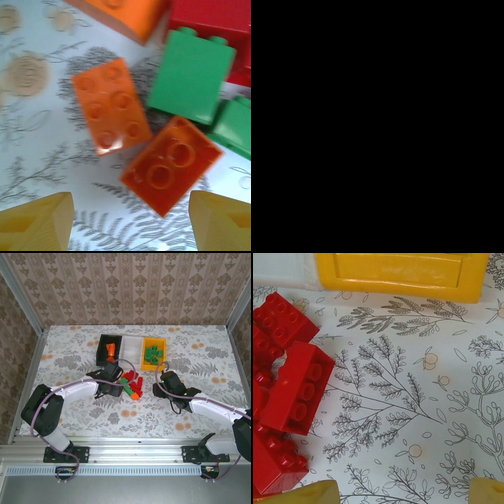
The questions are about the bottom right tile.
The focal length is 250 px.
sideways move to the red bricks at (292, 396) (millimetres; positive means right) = -75
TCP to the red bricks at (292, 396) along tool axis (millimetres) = 82
